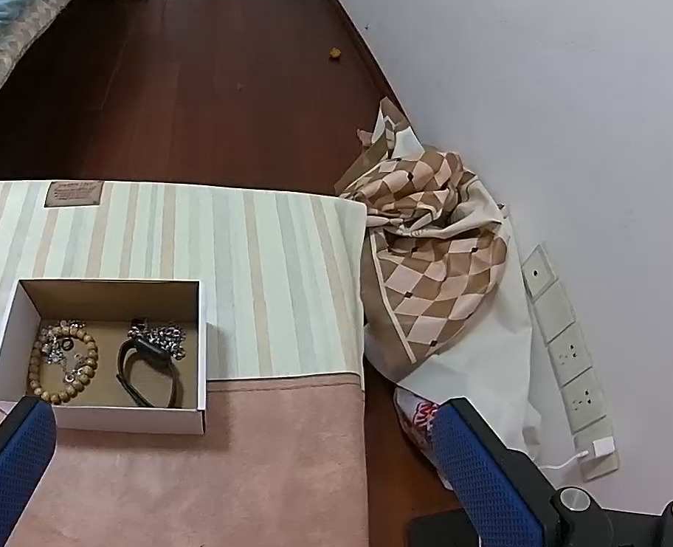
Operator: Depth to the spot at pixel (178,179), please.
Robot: 116.7 centimetres
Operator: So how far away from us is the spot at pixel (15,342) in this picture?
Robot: 32.8 centimetres
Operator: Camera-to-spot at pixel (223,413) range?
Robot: 39.1 centimetres
